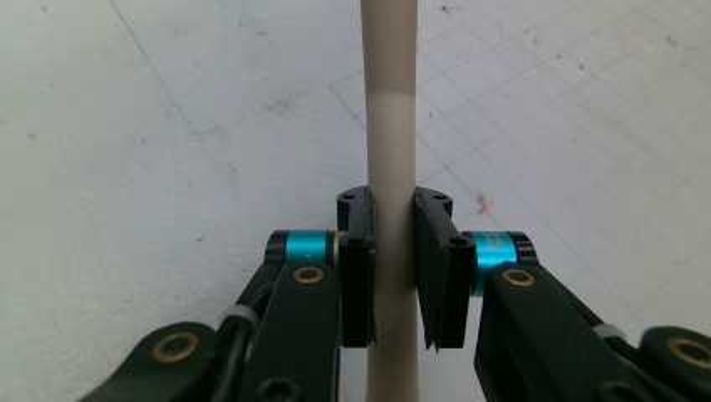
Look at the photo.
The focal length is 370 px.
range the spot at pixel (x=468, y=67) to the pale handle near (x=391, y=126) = 13.5 cm
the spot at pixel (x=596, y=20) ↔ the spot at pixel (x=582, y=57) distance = 4.1 cm
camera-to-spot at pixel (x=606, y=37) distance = 22.8 cm
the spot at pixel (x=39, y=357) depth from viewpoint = 12.5 cm
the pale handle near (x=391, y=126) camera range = 9.5 cm
